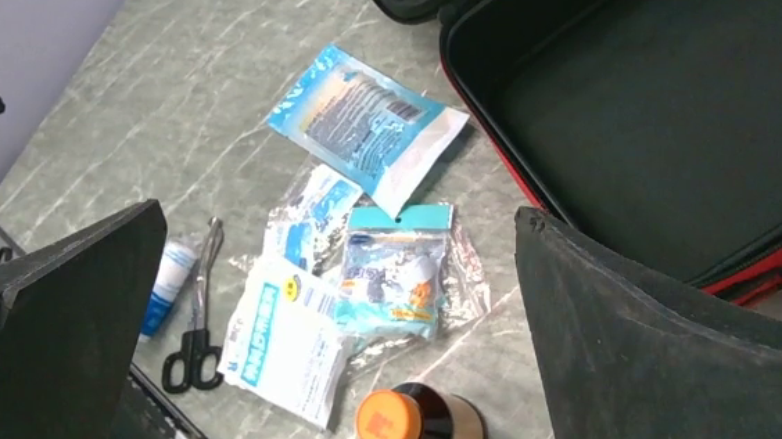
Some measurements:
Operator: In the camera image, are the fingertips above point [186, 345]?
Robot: Yes.
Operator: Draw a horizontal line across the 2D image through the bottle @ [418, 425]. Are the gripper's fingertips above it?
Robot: Yes.
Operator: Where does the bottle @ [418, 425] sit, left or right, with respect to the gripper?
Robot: Right.
